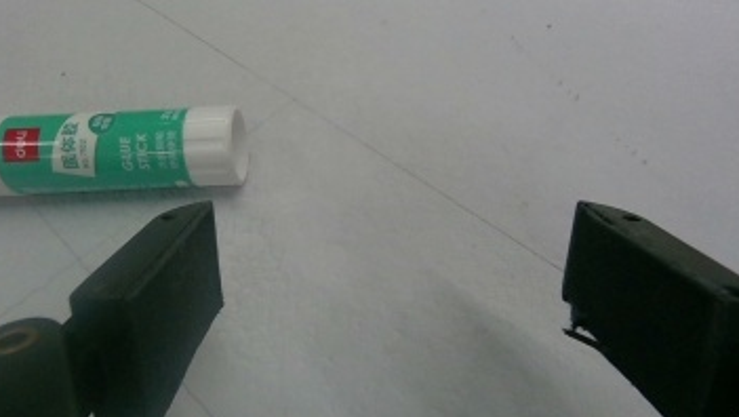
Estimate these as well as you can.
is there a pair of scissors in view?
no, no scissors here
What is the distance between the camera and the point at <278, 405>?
Close to 4.6 inches.
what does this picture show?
a green and white deli glue stick lying on a pale surface, with two black gripper fingers in the foreground.
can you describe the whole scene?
a green glue stick with a white end lies on its side at the left, partly cut off by the edge of the photo. the whitish surface under it has some thin dark lines and small specks. two black gripper fingers reach in from the lower left and lower right, with an open gap between them.
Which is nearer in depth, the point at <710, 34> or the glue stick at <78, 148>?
The glue stick at <78, 148> is closest.
